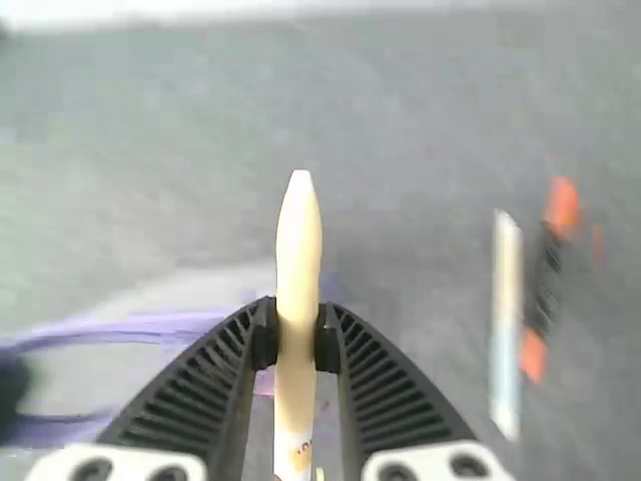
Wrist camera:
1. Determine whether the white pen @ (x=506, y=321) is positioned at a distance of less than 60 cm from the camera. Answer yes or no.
yes
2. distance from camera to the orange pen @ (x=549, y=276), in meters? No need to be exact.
I'd estimate 0.34 m.
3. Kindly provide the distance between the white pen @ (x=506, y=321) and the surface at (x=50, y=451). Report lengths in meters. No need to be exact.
Approximately 0.37 m.
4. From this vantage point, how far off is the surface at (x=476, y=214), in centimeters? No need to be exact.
Its depth is about 36 cm.
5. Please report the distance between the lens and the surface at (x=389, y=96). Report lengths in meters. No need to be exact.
The depth is 0.42 m.
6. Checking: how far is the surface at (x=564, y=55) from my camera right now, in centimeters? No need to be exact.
The depth is 40 cm.
